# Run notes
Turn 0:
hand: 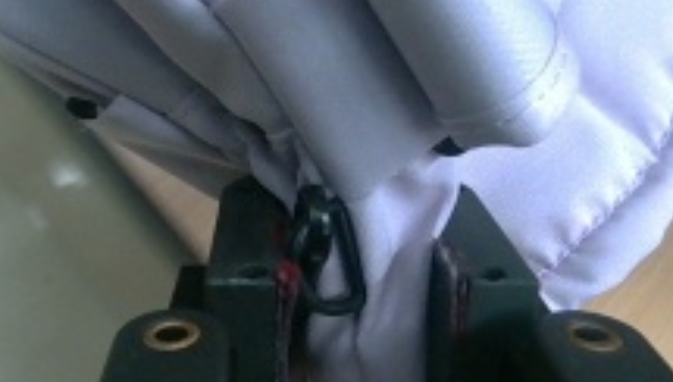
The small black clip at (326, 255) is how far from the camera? 8.6 cm.
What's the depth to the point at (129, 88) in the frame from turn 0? 9.2 cm.
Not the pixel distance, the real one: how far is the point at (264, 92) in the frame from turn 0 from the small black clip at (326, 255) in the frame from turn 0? 2.2 cm.
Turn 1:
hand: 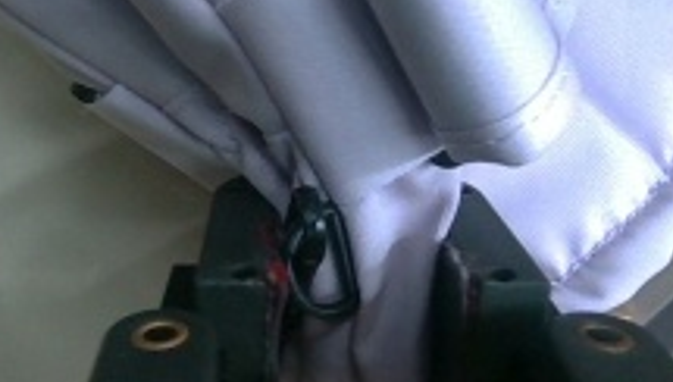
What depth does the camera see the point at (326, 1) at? 7.7 cm.
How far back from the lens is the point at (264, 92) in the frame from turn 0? 8.4 cm.
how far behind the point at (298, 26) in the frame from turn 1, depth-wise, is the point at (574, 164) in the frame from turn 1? 3.0 cm.
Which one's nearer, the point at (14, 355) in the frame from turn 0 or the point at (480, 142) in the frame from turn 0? The point at (480, 142) in the frame from turn 0.
